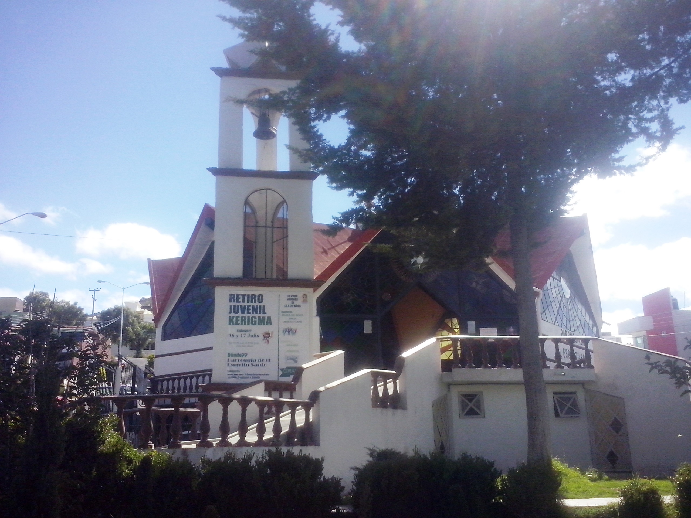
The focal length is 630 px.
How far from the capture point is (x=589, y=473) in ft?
38.5

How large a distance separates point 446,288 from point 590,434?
528 cm

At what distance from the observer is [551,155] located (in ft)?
31.0

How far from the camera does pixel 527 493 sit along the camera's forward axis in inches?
298

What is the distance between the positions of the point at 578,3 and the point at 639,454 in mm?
8921

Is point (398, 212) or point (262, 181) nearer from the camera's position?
point (398, 212)

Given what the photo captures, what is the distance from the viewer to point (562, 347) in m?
17.5

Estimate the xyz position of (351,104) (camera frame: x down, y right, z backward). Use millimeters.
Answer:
(-2235, 80, -9109)

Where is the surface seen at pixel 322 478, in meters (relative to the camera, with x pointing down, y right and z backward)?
(2.59, -0.27, -7.40)

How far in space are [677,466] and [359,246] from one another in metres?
8.53

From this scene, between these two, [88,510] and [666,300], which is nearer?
[88,510]

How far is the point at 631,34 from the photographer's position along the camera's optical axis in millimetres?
8859

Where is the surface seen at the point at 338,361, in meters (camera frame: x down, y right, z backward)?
(2.06, -0.13, -12.62)

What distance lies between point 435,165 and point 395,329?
403 inches

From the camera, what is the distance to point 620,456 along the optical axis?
13.0m

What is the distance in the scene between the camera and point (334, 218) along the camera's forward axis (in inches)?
404

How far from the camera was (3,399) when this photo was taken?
6426 millimetres

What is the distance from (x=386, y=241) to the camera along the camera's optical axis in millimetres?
17484

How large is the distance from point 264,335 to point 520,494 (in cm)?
708

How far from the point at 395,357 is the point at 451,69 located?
33.2ft

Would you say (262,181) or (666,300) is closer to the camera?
(262,181)

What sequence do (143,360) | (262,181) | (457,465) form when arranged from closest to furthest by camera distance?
(457,465)
(262,181)
(143,360)

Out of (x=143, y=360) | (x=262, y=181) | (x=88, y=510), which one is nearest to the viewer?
(x=88, y=510)
